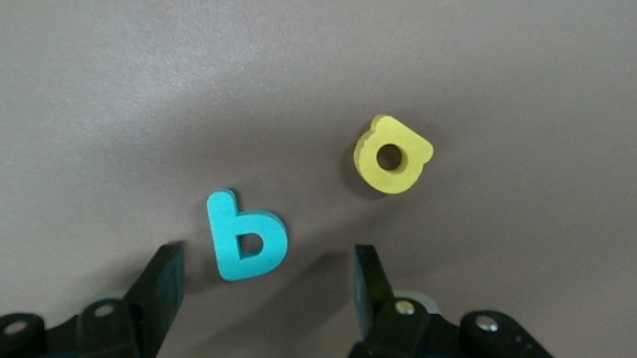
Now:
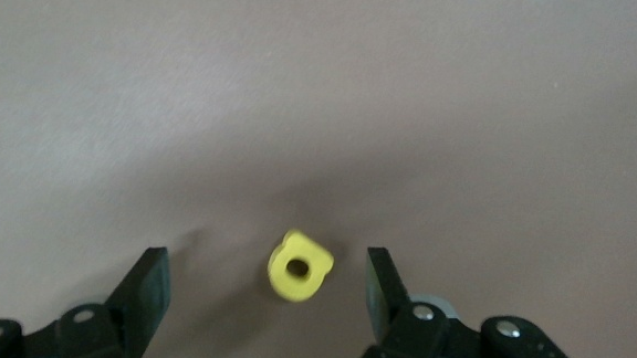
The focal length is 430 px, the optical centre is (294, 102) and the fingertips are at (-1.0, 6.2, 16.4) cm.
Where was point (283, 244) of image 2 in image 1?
[372, 129]
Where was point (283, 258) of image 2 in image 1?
[373, 144]
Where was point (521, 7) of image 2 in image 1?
out of view
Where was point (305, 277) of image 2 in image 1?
[399, 169]
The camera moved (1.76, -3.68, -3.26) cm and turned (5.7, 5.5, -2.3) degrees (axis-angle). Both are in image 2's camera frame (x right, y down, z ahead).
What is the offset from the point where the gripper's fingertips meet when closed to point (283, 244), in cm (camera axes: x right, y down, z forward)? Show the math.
Match in image 1: (372, 129)
Lens distortion: small
Corrected for the turn = (372, 129) rotated by (-5.7, -5.5, 2.3) degrees = (329, 174)
Parallax in y = 174 - 244 = -70 px
Pixels from centre = 174 - 102 = 72 px
Depth = (focal length * move down - pixels from centre * move ahead) / parallax = (430 * (-3.68) - 72 * (-3.26)) / (-70) = (-1582.4 - (-234.72)) / (-70) = -1347.68 / (-70) = 19.3 cm
Right of the camera = (x - centre x) * depth / focal length = (283 - 294) * 19.3 / 430 = -0.5 cm
Down from the camera = (y - centre y) * depth / focal length = (244 - 102) * 19.3 / 430 = 6.4 cm
From the fingertips = (right, down, depth) - fingertips = (-0.5, 6.4, 19.3) - (-1.0, 6.2, 16.4) = (0.5, 0.2, 2.9) cm
Between the fingers? no
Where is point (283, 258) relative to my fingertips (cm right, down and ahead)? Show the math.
Match in image 1: (373, 144)
Lens distortion: small
Corrected for the turn = (373, 144) rotated by (-5.7, -5.5, 2.3) degrees = (329, 189)
Parallax in y = 189 - 258 = -69 px
Pixels from centre = 189 - 102 = 87 px
Depth = (focal length * move down - pixels from centre * move ahead) / parallax = (430 * (-3.68) - 87 * (-3.26)) / (-69) = (-1582.4 - (-283.62)) / (-69) = -1298.78 / (-69) = 18.8 cm
Right of the camera = (x - centre x) * depth / focal length = (283 - 294) * 18.8 / 430 = -0.5 cm
Down from the camera = (y - centre y) * depth / focal length = (258 - 102) * 18.8 / 430 = 6.8 cm
From the fingertips = (right, down, depth) - fingertips = (-0.5, 6.8, 18.8) - (-1.0, 6.2, 16.4) = (0.5, 0.6, 2.4) cm
Between the fingers? no
